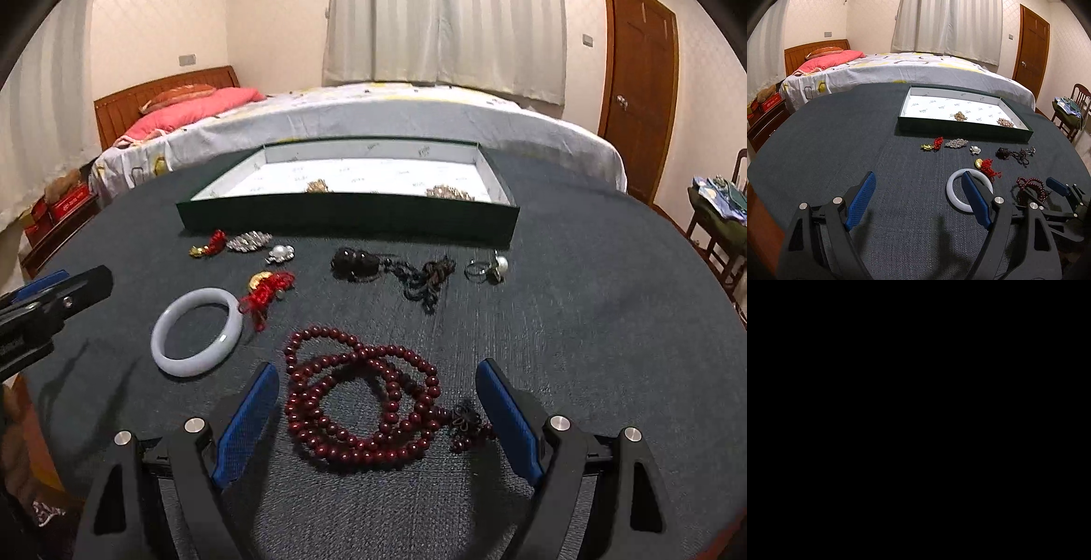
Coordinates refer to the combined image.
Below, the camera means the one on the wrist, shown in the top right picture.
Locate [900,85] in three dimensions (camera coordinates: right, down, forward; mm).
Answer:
(-88, -252, 580)

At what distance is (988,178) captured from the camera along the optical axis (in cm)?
18.2

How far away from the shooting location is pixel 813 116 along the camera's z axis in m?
0.31

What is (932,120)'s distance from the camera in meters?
0.24

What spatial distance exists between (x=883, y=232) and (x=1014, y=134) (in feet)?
1.02

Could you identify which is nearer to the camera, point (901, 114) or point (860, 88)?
point (901, 114)

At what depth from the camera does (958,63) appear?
2.962 ft

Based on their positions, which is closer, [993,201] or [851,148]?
[993,201]

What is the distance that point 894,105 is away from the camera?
35.6cm

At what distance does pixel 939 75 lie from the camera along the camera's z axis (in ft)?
2.00

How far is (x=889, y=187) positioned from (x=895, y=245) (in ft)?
0.26

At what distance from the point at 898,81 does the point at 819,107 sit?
41.3 centimetres

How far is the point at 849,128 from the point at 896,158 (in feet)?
0.47

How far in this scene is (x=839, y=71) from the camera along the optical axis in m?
0.63

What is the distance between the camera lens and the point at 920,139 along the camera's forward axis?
9.86 inches

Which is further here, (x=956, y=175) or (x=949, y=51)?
(x=949, y=51)

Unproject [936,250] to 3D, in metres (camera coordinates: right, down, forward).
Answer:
(0.019, 0.120, 0.106)
